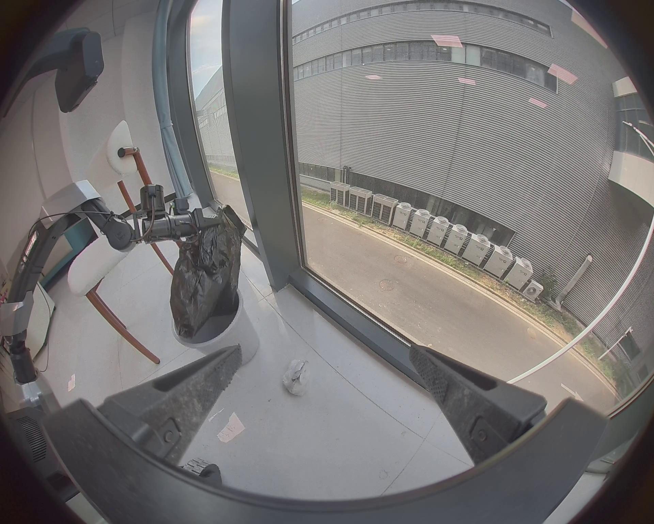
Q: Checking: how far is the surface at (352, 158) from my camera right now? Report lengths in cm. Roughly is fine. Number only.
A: 39
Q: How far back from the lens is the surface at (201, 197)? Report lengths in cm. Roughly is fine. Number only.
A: 148
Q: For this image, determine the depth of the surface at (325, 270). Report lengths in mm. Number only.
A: 706
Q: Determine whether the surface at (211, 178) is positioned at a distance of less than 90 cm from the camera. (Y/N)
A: N
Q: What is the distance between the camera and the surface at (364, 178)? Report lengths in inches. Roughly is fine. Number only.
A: 15
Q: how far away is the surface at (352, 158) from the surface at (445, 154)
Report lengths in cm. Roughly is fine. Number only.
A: 21
